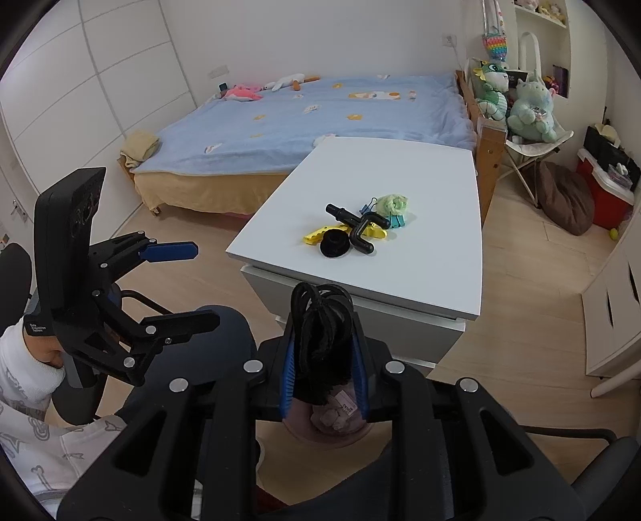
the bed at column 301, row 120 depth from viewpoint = 90.4 centimetres
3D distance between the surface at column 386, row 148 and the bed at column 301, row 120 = 60.2 centimetres
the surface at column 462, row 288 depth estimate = 23.8 centimetres
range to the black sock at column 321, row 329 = 9.4 centimetres
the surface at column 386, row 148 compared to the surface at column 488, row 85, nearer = the surface at column 386, row 148
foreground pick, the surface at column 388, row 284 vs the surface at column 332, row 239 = the surface at column 388, row 284
